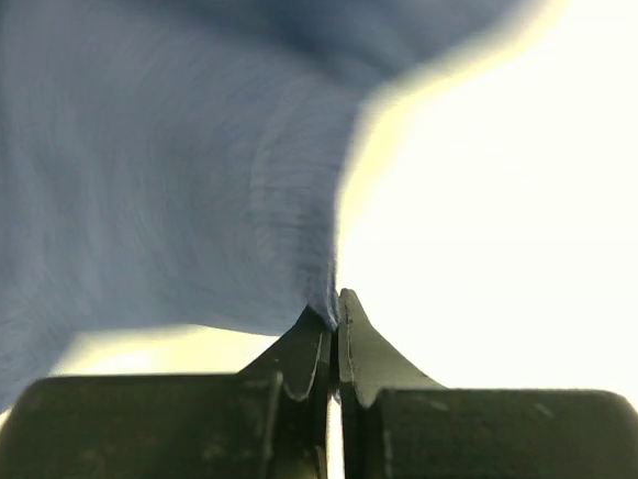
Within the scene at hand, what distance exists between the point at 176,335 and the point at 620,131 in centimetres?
24.3

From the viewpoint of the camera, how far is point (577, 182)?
0.680 ft

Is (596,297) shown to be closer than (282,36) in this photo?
No

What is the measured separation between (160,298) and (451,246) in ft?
0.474

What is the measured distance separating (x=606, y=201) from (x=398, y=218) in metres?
0.109

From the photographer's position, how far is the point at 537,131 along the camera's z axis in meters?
0.198

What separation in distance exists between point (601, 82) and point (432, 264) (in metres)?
0.115

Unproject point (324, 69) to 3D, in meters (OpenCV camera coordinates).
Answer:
(0.002, -0.072, 0.182)

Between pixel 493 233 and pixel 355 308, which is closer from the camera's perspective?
pixel 355 308

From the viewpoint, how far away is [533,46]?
0.187m

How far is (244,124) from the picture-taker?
181 mm

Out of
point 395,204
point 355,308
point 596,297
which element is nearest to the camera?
point 355,308

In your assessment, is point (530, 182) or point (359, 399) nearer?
point (359, 399)

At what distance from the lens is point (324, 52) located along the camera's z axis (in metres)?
0.178

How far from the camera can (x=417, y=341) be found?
8.88 inches

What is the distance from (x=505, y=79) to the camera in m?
0.190

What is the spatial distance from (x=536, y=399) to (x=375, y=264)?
17.9 centimetres

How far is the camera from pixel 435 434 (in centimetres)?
3.1

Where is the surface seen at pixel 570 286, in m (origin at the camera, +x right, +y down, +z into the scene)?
(0.135, 0.025, 0.223)

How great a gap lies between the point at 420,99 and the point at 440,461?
0.609 feet

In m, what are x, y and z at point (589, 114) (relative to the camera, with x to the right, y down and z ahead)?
(0.128, -0.059, 0.198)

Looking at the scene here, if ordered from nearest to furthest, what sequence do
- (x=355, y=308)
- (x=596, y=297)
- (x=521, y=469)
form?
(x=521, y=469)
(x=355, y=308)
(x=596, y=297)

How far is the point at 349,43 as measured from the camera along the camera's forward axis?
0.179 meters
